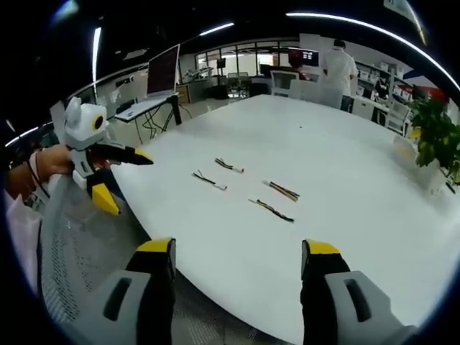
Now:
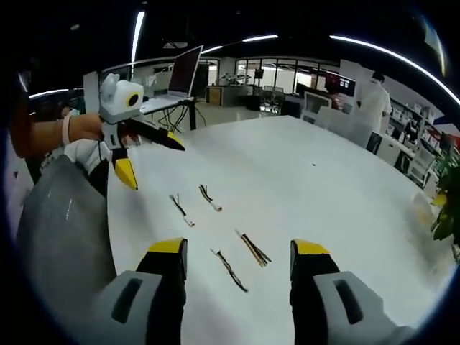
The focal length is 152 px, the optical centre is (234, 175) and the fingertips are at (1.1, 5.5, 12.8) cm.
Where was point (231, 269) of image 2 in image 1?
[274, 209]
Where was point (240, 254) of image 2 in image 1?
[275, 197]
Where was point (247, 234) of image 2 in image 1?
[273, 181]
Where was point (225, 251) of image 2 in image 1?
[262, 198]
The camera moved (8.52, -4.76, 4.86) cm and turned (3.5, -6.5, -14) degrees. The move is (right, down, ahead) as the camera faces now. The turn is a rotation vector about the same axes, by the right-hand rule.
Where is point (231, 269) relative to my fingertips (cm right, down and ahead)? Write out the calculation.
Match in image 1: (274, 209)
Lens distortion: significant, but it mostly cancels in the depth
Without the rotation = (274, 209) rotated by (-3.5, 6.5, 14) degrees = (283, 232)
Shift in x = 283 - 231 = 52 px
Pixels from centre = 283 - 234 = 49 px
Depth = (focal length · move right - pixels from centre · move ahead) / shift = (152 · 8.52 - 49 · 4.86) / 52 = (1295.04 - 238.14) / 52 = 1056.9 / 52 = 20.3 cm
Right of the camera ≈ -0.4 cm
Down from the camera ≈ 14.5 cm
From the fingertips = (right, down, depth) - fingertips = (-0.4, 14.5, 20.3) - (1.1, 5.5, 12.8) = (-1.5, 9.0, 7.5) cm
If I closed now, would that point be between the fingertips? no
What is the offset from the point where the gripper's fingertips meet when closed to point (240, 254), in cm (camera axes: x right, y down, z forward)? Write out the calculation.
Match in image 1: (275, 197)
Lens distortion: small
Without the rotation = (275, 197) rotated by (-3.5, 6.5, 14) degrees = (287, 219)
Shift in x = 287 - 240 = 47 px
Pixels from centre = 287 - 234 = 53 px
Depth = (focal length · move right - pixels from centre · move ahead) / shift = (152 · 8.52 - 53 · 4.86) / 47 = (1295.04 - 257.58) / 47 = 1037.46 / 47 = 22.1 cm
Right of the camera ≈ 0.9 cm
Down from the camera ≈ 12.6 cm
From the fingertips = (right, down, depth) - fingertips = (0.9, 12.6, 22.1) - (1.1, 5.5, 12.8) = (-0.2, 7.1, 9.3) cm
If I closed now, would that point be between the fingertips? no
